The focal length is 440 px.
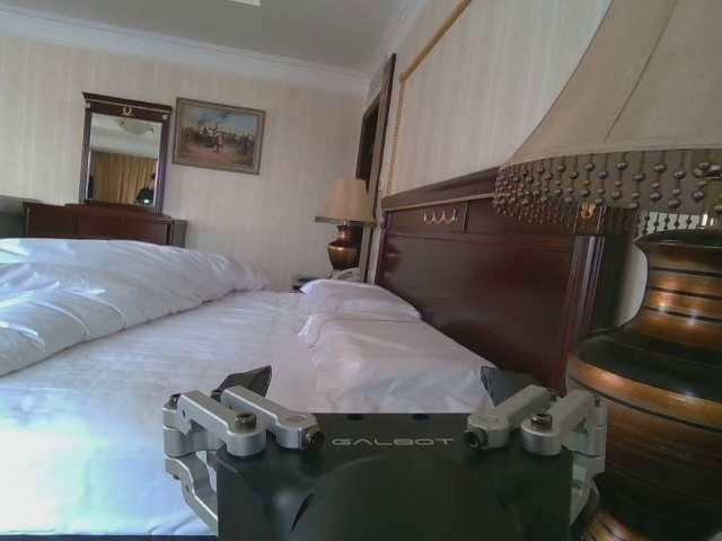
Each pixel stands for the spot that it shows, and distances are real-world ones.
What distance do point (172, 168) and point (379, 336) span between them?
11.622 feet

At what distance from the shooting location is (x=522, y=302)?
1.096m

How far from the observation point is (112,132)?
12.714 feet

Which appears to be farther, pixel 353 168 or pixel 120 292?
pixel 353 168

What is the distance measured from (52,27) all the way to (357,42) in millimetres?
2636

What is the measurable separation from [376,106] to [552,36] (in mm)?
2714

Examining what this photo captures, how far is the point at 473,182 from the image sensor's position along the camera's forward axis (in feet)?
4.619

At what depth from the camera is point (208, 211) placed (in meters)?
4.130

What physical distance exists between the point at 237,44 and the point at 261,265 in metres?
1.988

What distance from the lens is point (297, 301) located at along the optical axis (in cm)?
219.4

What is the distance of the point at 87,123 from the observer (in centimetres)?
383.6

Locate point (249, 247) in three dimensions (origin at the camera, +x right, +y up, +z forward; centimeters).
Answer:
(-100.9, 24.9, 422.5)

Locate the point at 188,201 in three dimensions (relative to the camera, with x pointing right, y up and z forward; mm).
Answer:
(-1547, 672, 4093)

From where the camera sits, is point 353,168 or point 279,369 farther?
point 353,168

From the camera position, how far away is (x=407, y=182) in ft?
7.917

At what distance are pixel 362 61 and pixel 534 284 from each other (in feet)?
11.390

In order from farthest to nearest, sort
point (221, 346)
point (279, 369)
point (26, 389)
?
point (221, 346) > point (279, 369) > point (26, 389)

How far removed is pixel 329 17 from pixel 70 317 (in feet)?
9.604

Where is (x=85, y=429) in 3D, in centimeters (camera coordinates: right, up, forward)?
(-46.5, -27.0, 75.4)

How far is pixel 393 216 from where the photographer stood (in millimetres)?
2430

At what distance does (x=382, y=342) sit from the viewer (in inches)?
44.06

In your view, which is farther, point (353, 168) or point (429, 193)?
point (353, 168)

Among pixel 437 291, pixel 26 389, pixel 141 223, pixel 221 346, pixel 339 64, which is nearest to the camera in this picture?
pixel 26 389
